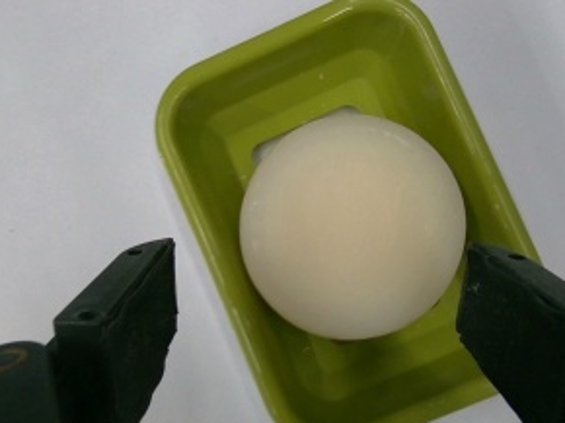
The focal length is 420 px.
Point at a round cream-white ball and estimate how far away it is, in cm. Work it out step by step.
Pixel: (353, 227)
Endpoints: (352, 110), (352, 340)
Size in pixels = 340 - 110 = 230 px
Actual size ≈ 6.6 cm
Distance from the camera = focal length × actual size / size in pixels = 420 × 6.6 / 230 = 12.1 cm
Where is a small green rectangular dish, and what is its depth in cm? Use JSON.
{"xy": [205, 137], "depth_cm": 14.8}
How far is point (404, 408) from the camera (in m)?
0.126
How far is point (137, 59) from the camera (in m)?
0.168
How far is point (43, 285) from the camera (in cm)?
17.0
